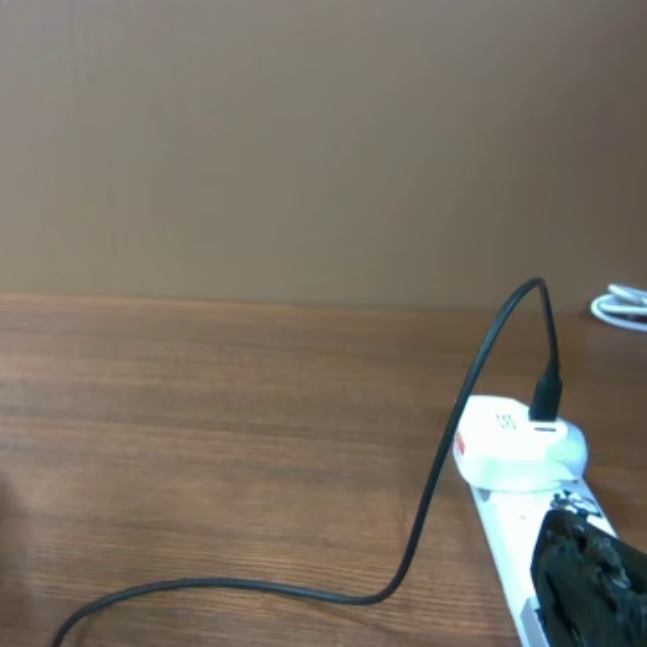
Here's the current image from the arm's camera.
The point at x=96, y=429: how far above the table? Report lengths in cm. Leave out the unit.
0.0
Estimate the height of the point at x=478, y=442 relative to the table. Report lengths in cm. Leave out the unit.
5.3
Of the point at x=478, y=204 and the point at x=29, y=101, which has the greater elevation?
point at x=29, y=101
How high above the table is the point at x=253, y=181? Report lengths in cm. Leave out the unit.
13.2
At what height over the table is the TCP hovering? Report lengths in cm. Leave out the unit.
18.7
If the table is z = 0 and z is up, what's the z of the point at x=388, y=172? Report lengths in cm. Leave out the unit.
14.5
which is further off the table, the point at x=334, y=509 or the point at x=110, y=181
point at x=110, y=181
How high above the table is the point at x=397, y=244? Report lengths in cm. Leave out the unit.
7.0
